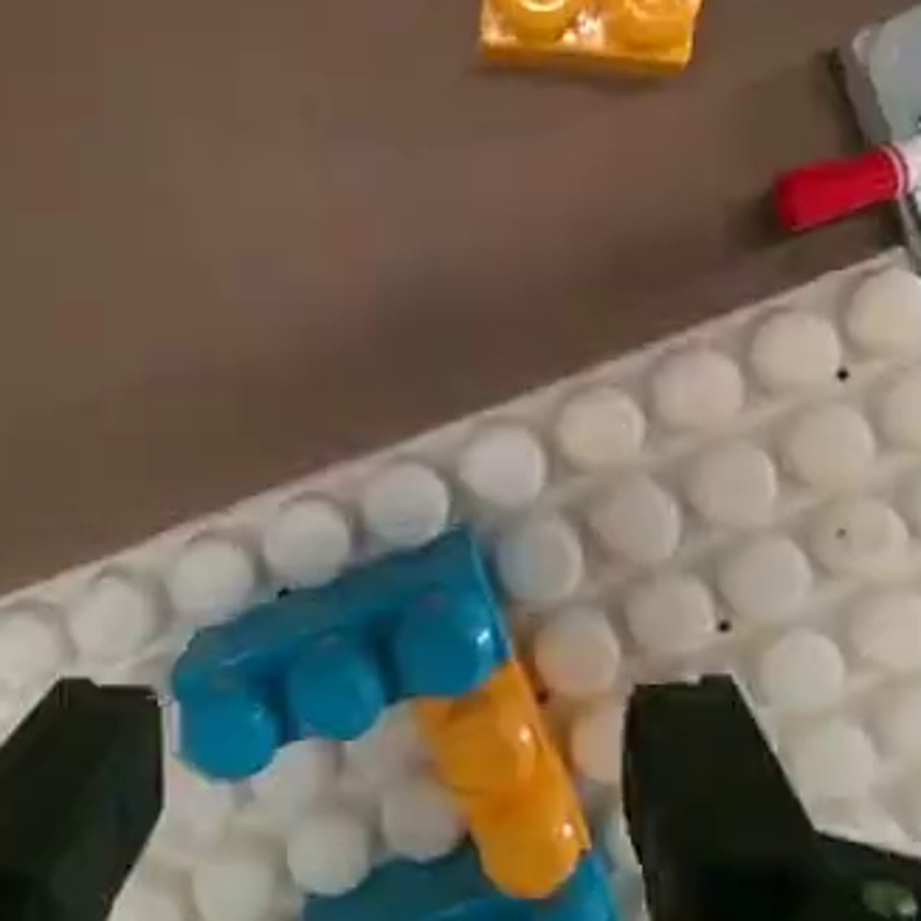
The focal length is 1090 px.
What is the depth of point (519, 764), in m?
0.300
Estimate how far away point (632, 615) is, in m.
0.334
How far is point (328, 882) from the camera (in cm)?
34.0
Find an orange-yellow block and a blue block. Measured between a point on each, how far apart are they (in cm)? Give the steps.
Orange-yellow block: pixel (491, 742), depth ≈ 29.9 cm
Blue block: pixel (409, 626), depth ≈ 29.4 cm
Gap in the image plane ≈ 4.0 cm
Depth gap = 29.9 − 29.4 = 0.5 cm
Total distance = √(gap in the image plane² + depth gap²) = √(4.0² + 0.5²) = 4.0 cm
